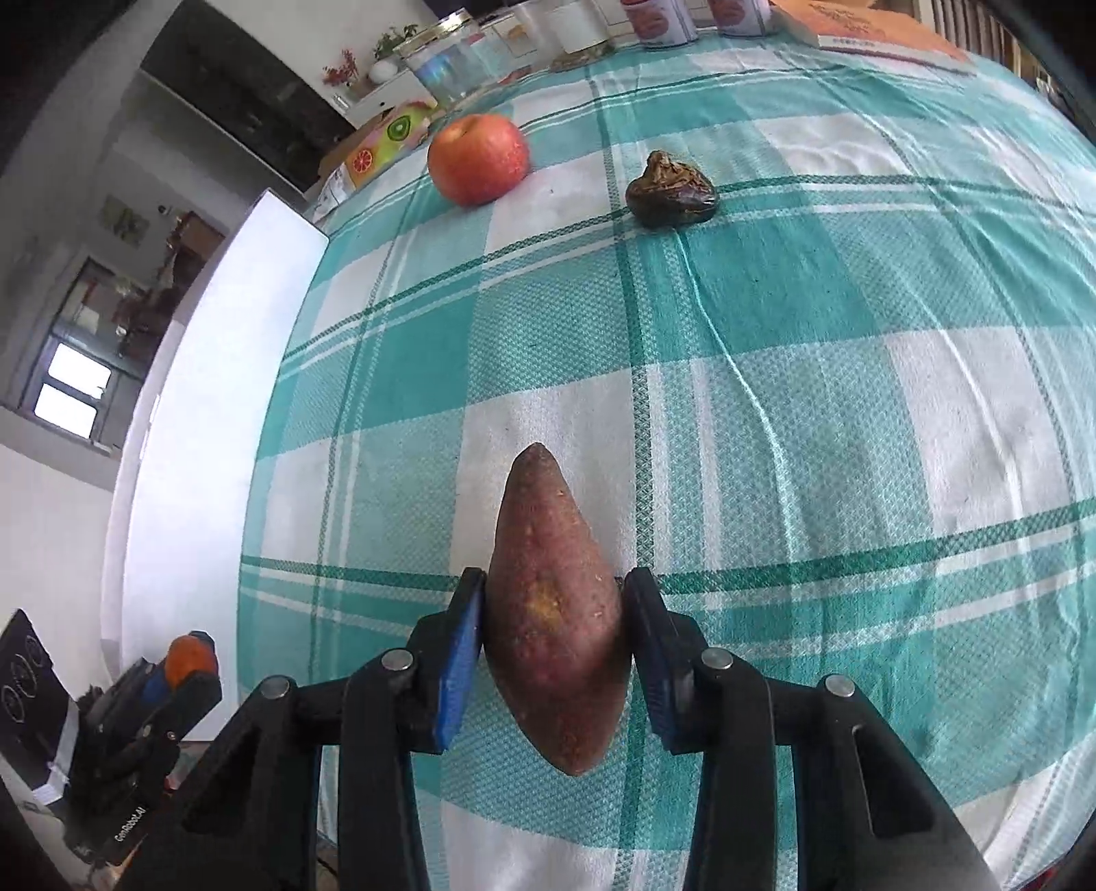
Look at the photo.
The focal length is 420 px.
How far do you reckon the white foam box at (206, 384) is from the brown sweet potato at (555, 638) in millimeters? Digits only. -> 323
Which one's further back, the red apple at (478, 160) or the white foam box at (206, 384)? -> white foam box
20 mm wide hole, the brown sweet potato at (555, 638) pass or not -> No
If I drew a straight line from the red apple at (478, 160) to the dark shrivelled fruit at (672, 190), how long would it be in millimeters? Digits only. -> 134
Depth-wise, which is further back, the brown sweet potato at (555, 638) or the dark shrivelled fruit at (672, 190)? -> dark shrivelled fruit
